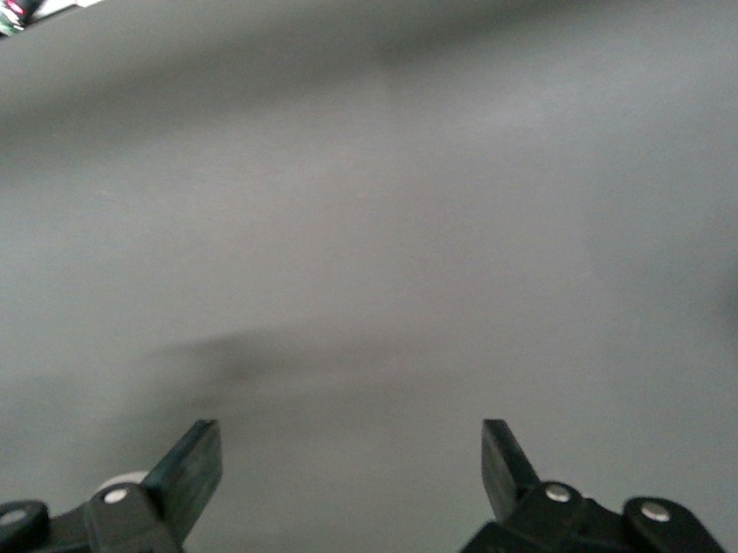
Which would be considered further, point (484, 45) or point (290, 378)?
point (290, 378)

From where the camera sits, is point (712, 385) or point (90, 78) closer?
point (712, 385)

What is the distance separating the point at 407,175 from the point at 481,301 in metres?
0.191

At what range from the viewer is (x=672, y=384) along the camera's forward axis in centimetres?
57.0

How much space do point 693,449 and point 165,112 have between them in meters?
0.843

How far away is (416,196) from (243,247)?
25.4 cm

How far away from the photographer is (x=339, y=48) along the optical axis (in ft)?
1.838

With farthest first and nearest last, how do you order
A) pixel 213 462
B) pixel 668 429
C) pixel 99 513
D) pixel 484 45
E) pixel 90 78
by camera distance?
pixel 90 78, pixel 668 429, pixel 484 45, pixel 213 462, pixel 99 513

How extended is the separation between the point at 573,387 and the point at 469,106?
1.281 ft

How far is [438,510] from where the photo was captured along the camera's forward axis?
66.3 centimetres

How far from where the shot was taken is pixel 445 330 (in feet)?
1.992

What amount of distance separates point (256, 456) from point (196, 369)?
16.7 centimetres

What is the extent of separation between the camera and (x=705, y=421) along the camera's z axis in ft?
1.873

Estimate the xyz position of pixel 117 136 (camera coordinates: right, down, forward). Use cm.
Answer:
(-36.5, -20.3, 63.3)

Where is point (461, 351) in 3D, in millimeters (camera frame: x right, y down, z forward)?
(122, 101, 610)

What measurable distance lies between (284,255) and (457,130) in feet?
0.930

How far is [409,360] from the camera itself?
2.047ft

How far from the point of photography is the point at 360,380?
643 mm

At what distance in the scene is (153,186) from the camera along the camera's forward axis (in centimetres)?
63.8

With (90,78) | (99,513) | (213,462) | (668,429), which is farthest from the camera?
(90,78)

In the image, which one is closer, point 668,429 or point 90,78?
point 668,429

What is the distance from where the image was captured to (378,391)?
2.104 feet

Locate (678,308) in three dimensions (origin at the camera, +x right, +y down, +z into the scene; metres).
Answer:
(0.382, 0.037, 0.551)
